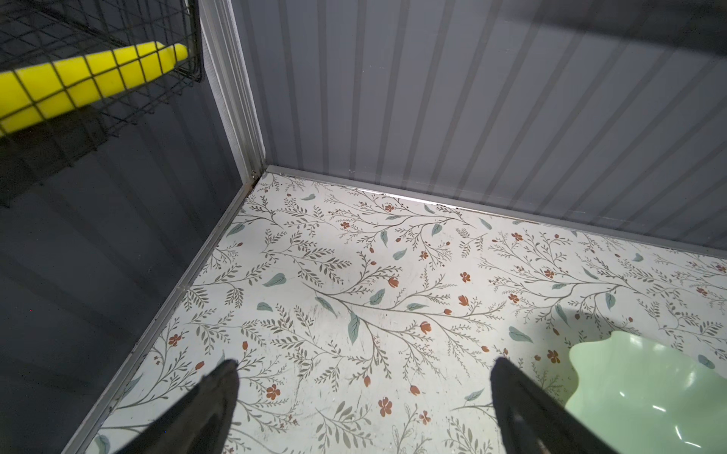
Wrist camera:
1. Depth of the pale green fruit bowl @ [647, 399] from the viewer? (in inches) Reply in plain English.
Estimated at 12.0 inches.
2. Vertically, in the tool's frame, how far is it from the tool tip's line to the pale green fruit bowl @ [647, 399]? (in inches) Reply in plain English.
Should be 8.7 inches down.
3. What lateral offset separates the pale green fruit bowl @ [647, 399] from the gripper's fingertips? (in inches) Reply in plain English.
I'd say 13.4 inches to the right.
